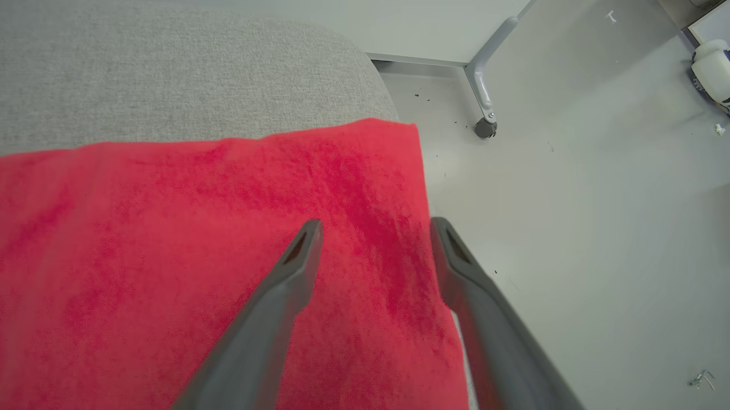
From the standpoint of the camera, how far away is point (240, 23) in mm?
253

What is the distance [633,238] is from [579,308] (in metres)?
0.35

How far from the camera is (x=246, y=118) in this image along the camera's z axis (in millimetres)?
208

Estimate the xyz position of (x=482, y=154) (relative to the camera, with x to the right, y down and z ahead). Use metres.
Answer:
(0.352, -0.149, 0.840)

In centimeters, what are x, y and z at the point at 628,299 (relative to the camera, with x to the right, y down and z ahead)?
(71.0, 25.8, 73.2)

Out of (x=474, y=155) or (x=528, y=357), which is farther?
(x=474, y=155)

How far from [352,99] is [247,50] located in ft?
0.32

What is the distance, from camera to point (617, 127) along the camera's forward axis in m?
1.12

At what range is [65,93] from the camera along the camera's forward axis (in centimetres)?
16.6

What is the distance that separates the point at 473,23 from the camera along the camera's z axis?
2.353 feet

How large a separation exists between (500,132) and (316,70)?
2.655 ft

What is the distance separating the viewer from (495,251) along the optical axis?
70.0cm

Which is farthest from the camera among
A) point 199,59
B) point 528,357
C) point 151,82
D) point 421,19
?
point 421,19

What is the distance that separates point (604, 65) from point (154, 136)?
1.90 meters

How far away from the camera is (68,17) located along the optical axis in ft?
0.63

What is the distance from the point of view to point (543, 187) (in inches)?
33.30

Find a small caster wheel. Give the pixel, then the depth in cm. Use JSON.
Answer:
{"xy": [485, 130], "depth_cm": 85.0}

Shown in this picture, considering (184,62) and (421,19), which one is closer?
(184,62)
